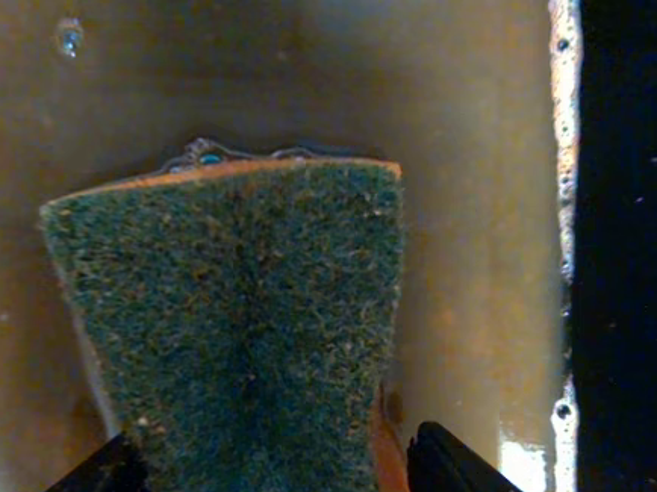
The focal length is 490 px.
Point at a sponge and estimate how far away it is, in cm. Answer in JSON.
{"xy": [229, 259], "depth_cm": 7.8}
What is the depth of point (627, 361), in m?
0.092
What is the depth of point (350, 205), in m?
0.076
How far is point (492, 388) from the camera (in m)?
0.106
